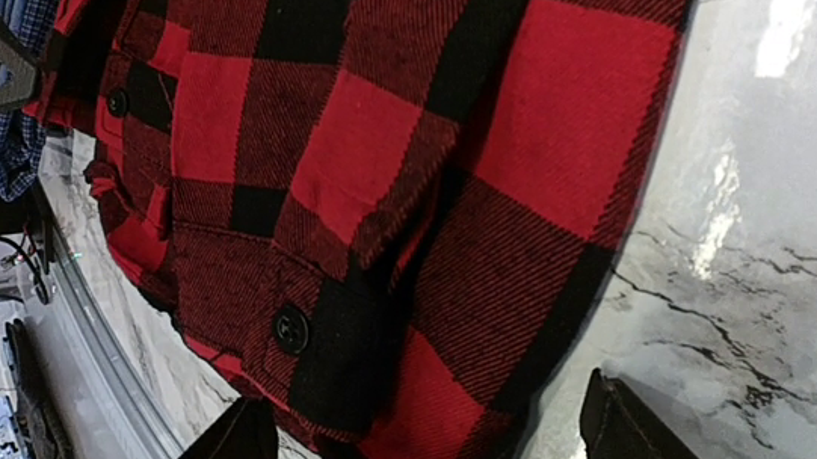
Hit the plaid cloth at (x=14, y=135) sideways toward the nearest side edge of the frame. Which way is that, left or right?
left

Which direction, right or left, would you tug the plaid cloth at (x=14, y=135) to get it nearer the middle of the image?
right

